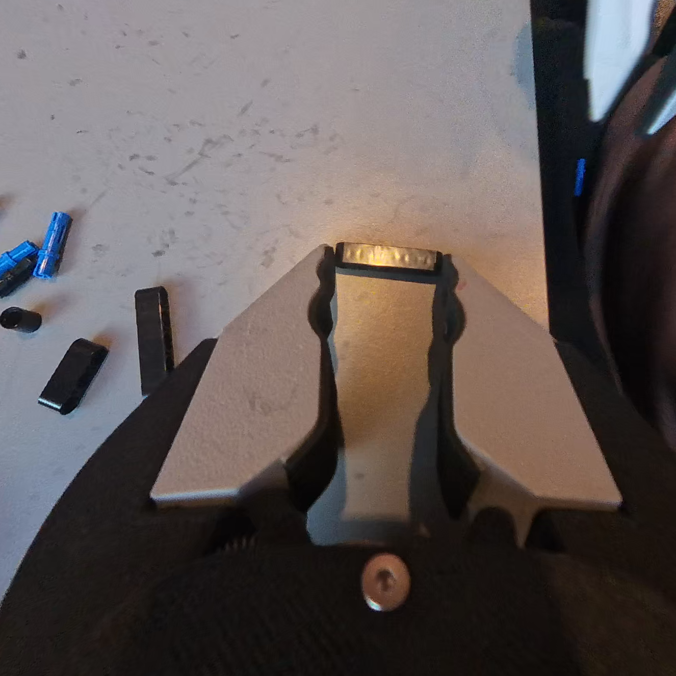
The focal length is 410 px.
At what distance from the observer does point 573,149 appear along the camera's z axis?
24.2 cm

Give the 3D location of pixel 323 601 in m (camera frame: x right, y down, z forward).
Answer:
(-0.001, 0.030, 0.052)

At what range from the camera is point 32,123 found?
16.6 cm

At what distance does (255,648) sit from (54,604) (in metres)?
0.028

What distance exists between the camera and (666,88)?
0.117 meters

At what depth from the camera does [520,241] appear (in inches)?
5.91

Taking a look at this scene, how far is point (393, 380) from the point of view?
0.146 meters

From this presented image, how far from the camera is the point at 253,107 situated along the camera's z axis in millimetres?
164

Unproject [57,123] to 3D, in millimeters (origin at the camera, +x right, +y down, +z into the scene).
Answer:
(-106, -85, 166)

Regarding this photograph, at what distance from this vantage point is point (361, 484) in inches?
5.57

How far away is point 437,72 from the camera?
16.2 cm

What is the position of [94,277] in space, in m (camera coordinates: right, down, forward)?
(-0.084, -0.023, 0.156)

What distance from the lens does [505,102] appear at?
159 mm
